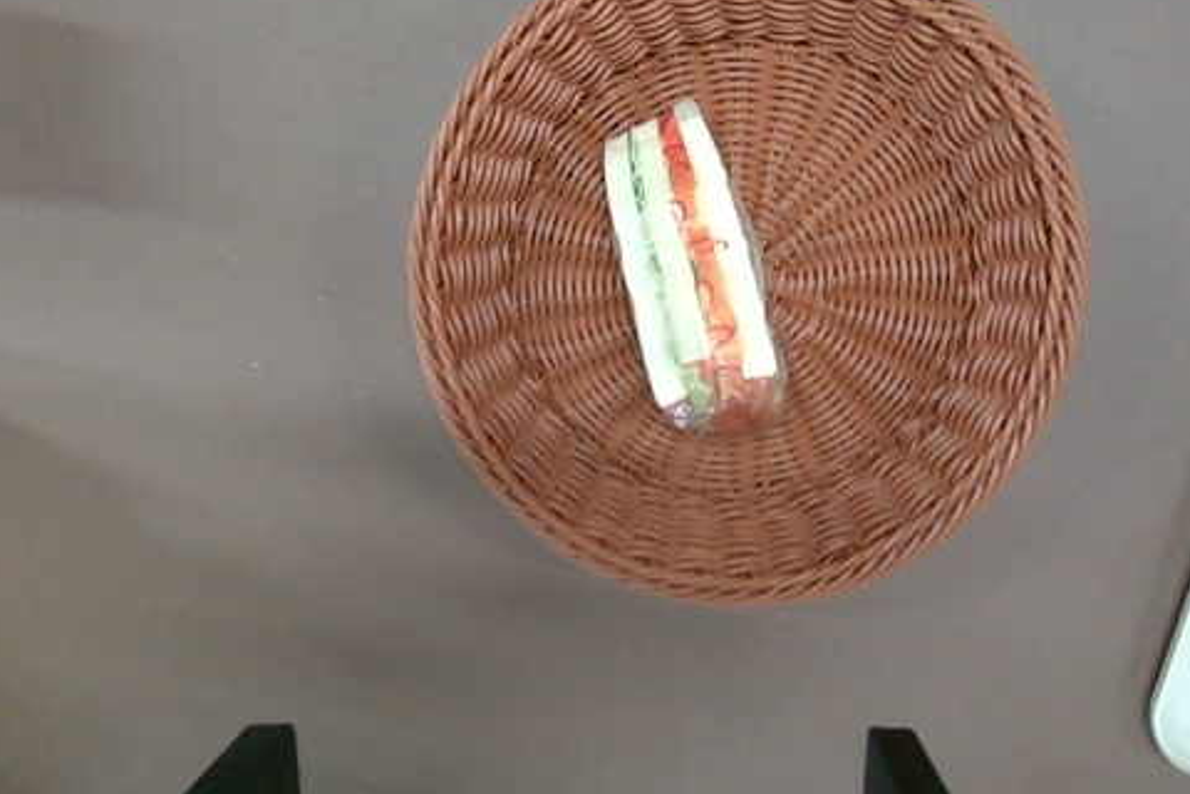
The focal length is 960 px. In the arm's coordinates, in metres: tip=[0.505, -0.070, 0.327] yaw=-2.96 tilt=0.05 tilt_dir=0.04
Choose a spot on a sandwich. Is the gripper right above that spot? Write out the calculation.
Sandwich: pixel (690, 271)
Spot straight below the gripper: (664, 435)
Error right in the picture ~ 0.016 m
Error up in the picture ~ 0.079 m
Picture right, in the arm's axes = (cos(yaw), sin(yaw)) = (cos(-2.96), sin(-2.96)) = (-0.984, -0.181)
Picture up, in the arm's axes = (-sin(yaw), cos(yaw)) = (0.181, -0.984)
Move = error right * picture right + error up * picture up = 0.016 * (-0.984, -0.181) + 0.079 * (0.181, -0.984) = (-0.001, -0.081) m
Target = tip + move = (0.505, -0.070) + (-0.001, -0.081) = (0.504, -0.151) m
Length of the move = sqrt((-0.001)**2 + (-0.081)**2) = 0.081 m
Lined up (within 0.02 m)? 0.081 >= 0.02, so no
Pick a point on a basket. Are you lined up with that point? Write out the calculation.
Basket: pixel (903, 197)
Spot straight below the gripper: (664, 435)
Error right in the picture ~ 0.113 m
Error up in the picture ~ 0.112 m
Picture right, in the arm's axes = (cos(yaw), sin(yaw)) = (cos(-2.96), sin(-2.96)) = (-0.984, -0.181)
Picture up, in the arm's axes = (-sin(yaw), cos(yaw)) = (0.181, -0.984)
Move = error right * picture right + error up * picture up = 0.113 * (-0.984, -0.181) + 0.112 * (0.181, -0.984) = (-0.091, -0.131) m
Target = tip + move = (0.505, -0.070) + (-0.091, -0.131) = (0.414, -0.201) m
Length of the move = sqrt((-0.091)**2 + (-0.131)**2) = 0.160 m
Lined up (within 0.02 m)? 0.160 >= 0.02, so no
